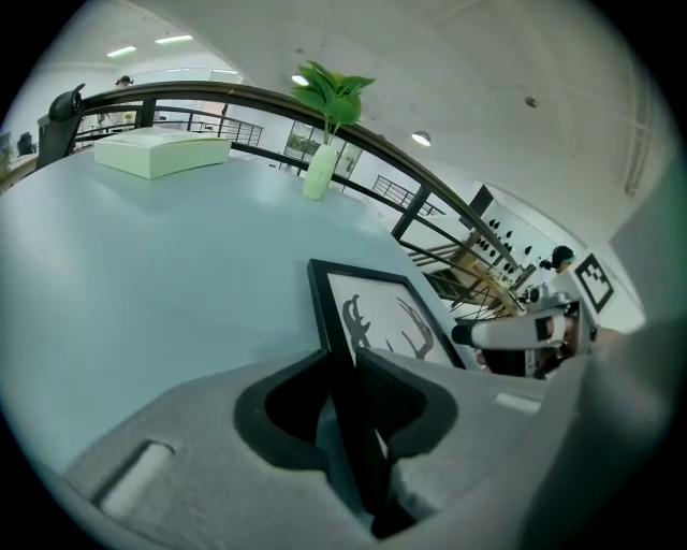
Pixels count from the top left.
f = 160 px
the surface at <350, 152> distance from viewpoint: 206.8 inches
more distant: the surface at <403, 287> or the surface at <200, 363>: The surface at <403, 287>
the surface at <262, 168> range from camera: 16.5 inches
